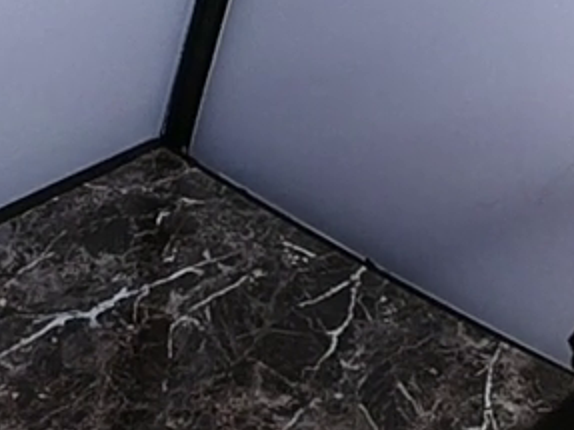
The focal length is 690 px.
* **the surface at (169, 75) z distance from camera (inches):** 33.5
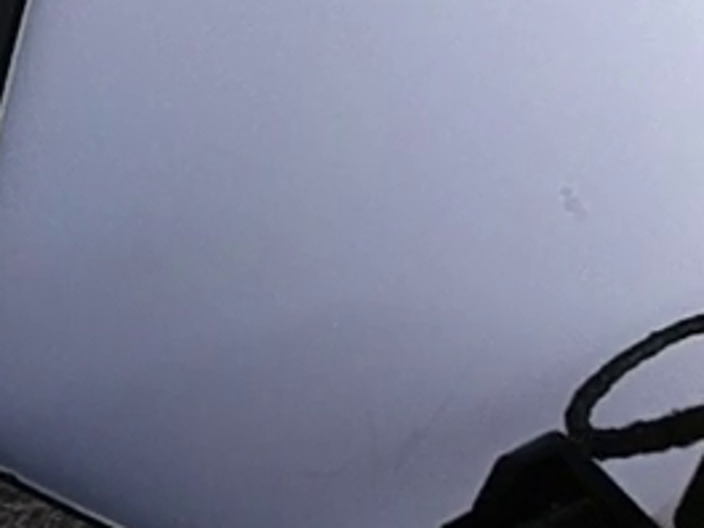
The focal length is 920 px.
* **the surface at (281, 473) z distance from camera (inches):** 30.6
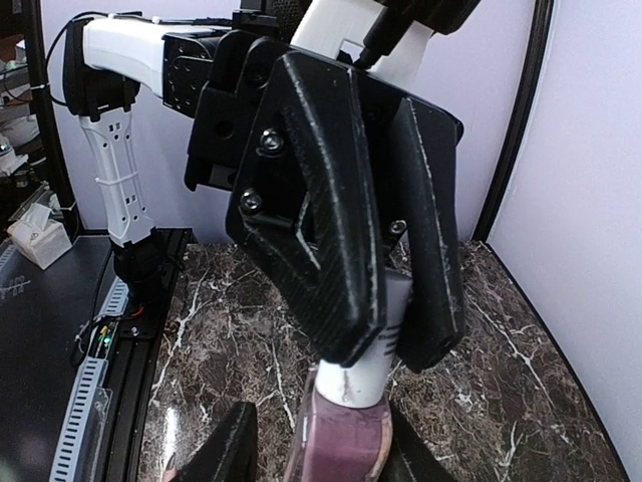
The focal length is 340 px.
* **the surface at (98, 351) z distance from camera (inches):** 18.0
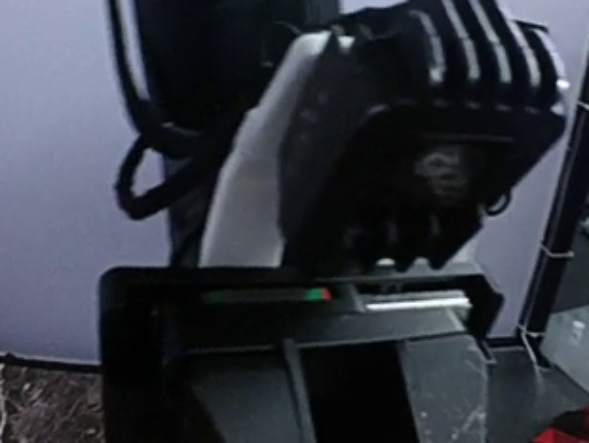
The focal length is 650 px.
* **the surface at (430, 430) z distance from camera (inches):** 5.3
